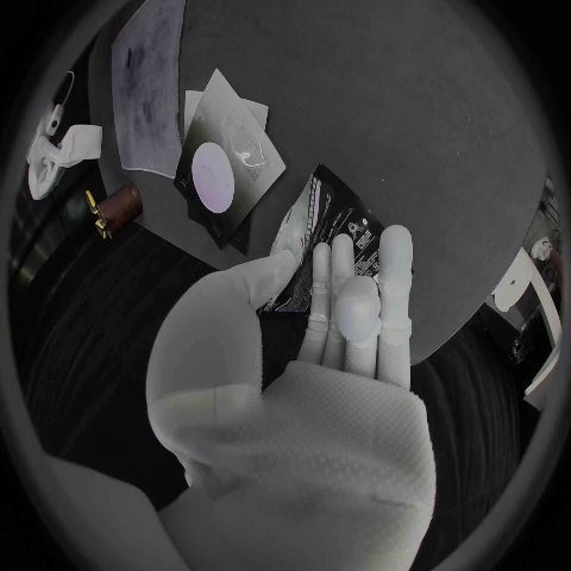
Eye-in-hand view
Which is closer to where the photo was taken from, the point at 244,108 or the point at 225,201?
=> the point at 244,108
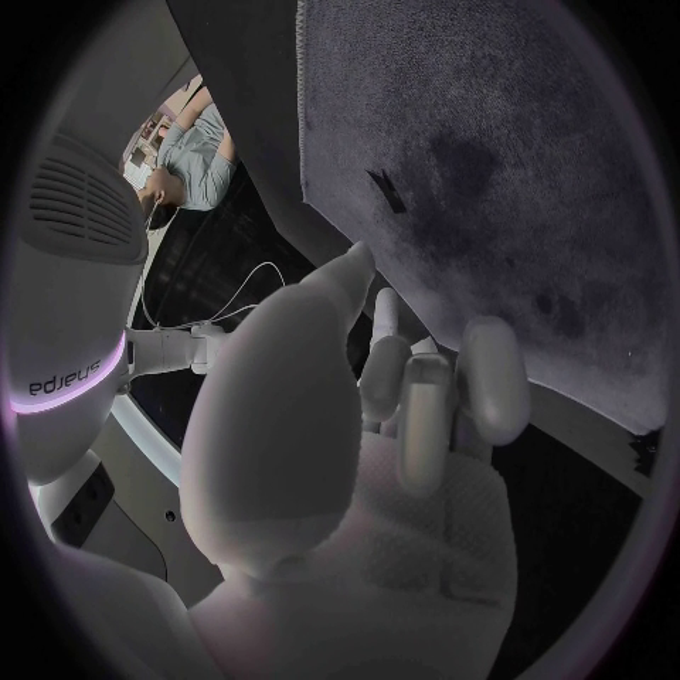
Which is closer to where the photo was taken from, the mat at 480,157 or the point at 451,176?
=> the mat at 480,157
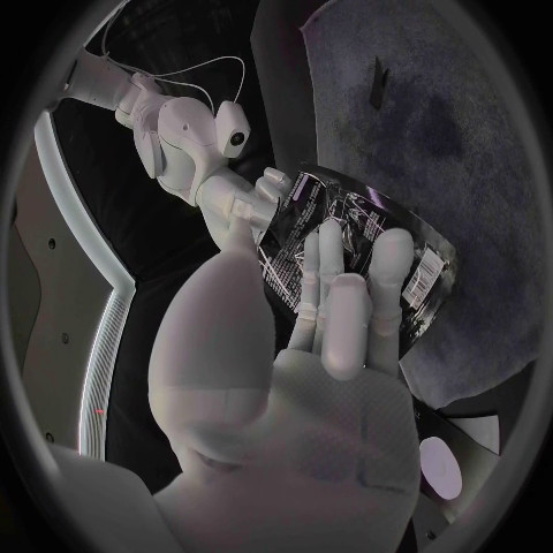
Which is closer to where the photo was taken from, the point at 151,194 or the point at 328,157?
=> the point at 328,157
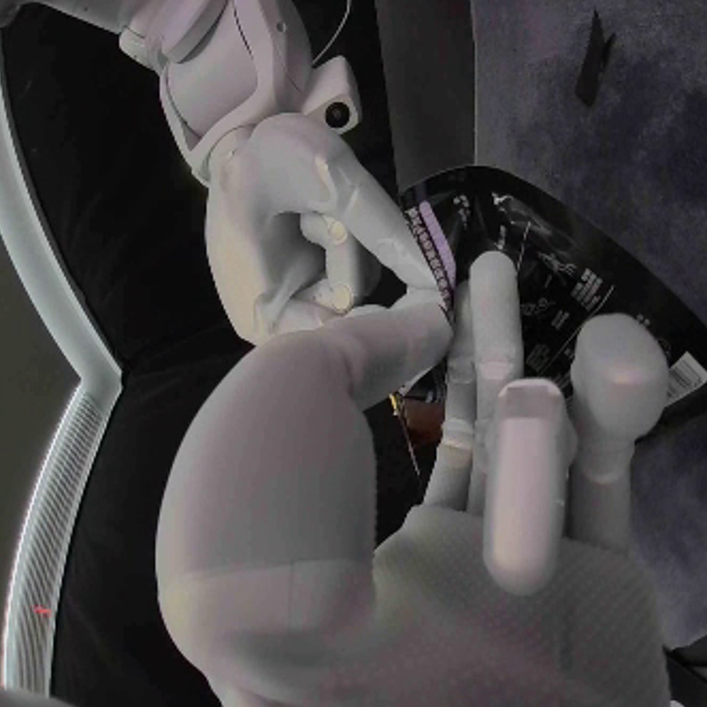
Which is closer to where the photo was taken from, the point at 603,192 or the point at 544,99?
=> the point at 603,192
